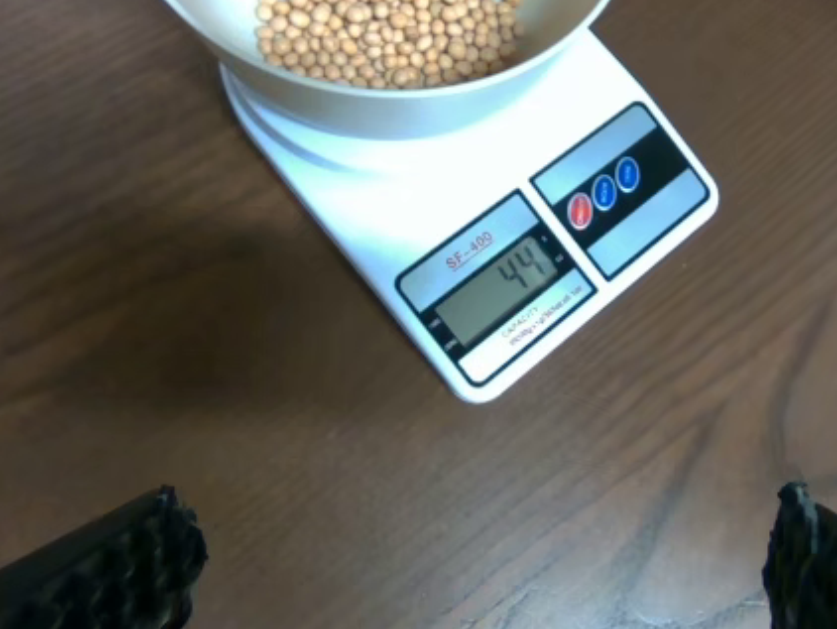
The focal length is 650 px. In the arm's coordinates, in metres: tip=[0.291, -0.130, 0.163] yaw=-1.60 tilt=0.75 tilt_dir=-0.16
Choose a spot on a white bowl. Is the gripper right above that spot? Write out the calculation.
White bowl: pixel (425, 110)
Spot straight below the gripper: (434, 509)
Offset right in the picture ~ -0.011 m
Offset up in the picture ~ 0.121 m
Picture right, in the arm's axes = (cos(yaw), sin(yaw)) = (cos(-1.60), sin(-1.60)) = (-0.029, -1.000)
Picture up, in the arm's axes = (-sin(yaw), cos(yaw)) = (1.000, -0.029)
Move = offset right * picture right + offset up * picture up = -0.011 * (-0.029, -1.000) + 0.121 * (1.000, -0.029) = (0.121, 0.007) m
Target = tip + move = (0.291, -0.130) + (0.121, 0.007) = (0.412, -0.123) m
Length of the move = sqrt(0.121**2 + 0.007**2) = 0.121 m
Lined up (within 0.02 m)? 0.121 >= 0.02, so no
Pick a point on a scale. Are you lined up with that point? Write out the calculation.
Scale: pixel (498, 221)
Spot straight below the gripper: (434, 509)
Offset right in the picture ~ 0.023 m
Offset up in the picture ~ 0.117 m
Picture right, in the arm's axes = (cos(yaw), sin(yaw)) = (cos(-1.60), sin(-1.60)) = (-0.029, -1.000)
Picture up, in the arm's axes = (-sin(yaw), cos(yaw)) = (1.000, -0.029)
Move = offset right * picture right + offset up * picture up = 0.023 * (-0.029, -1.000) + 0.117 * (1.000, -0.029) = (0.116, -0.026) m
Target = tip + move = (0.291, -0.130) + (0.116, -0.026) = (0.407, -0.156) m
Length of the move = sqrt(0.116**2 + (-0.026)**2) = 0.119 m
Lined up (within 0.02 m)? 0.119 >= 0.02, so no
